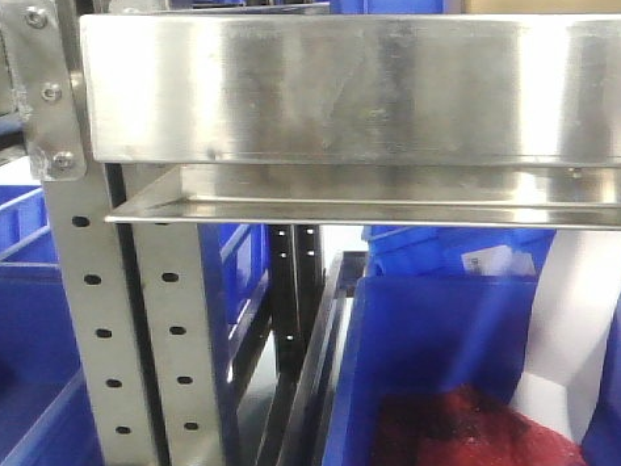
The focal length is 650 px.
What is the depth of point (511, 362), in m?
0.924
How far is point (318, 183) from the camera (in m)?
0.342
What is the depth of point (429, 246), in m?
0.947
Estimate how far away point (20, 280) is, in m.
0.959
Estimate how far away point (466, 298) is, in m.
0.907
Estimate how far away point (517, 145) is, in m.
0.297
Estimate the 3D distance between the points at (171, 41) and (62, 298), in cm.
76.5
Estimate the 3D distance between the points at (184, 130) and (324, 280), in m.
0.998
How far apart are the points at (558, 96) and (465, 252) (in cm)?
66.5
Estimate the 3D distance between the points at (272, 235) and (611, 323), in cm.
65.4
